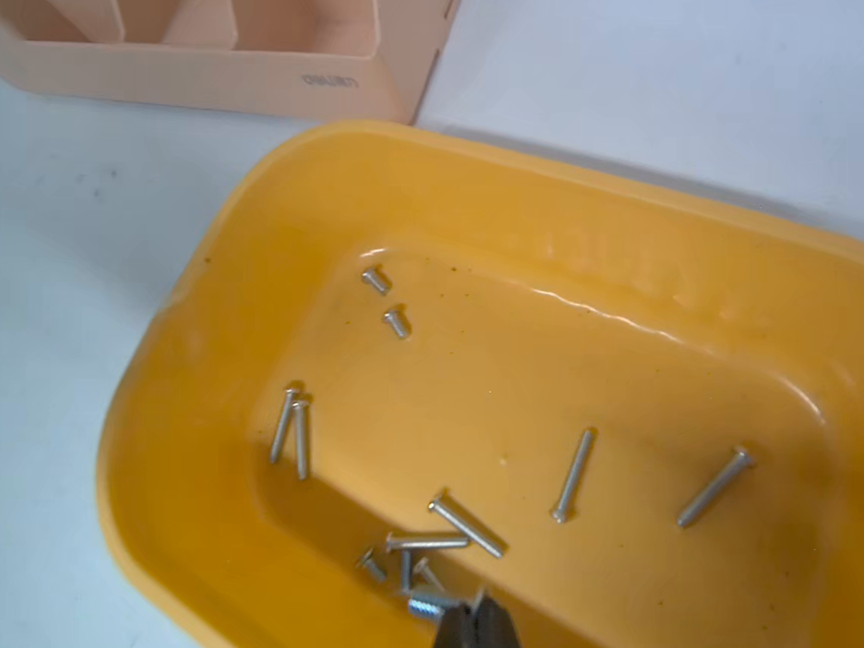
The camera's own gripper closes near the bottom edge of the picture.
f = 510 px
Compute the up-down displacement of the peach slatted file organizer at [252, 4] from the gripper's pointing axis in the gripper frame. Don't use digits.
=> twelve centimetres up
Where along the depth axis is the peach slatted file organizer at [252, 4], counting from the camera? Don't use digits.
=> twenty-six centimetres
The gripper needs to line up with the peach slatted file organizer at [252, 4]; what side-to-side move does that take? Don't use digits.
=> eleven centimetres left
